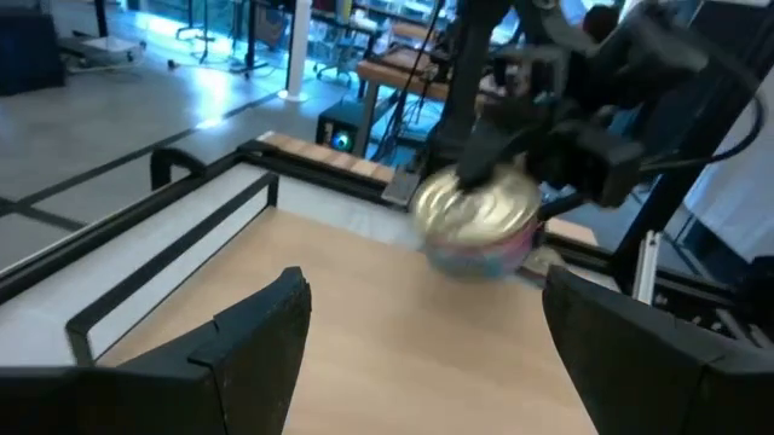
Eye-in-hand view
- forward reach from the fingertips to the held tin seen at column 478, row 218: 0.165 m
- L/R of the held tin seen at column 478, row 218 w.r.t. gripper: right
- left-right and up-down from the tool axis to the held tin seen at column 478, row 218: right 0.051 m and down 0.037 m
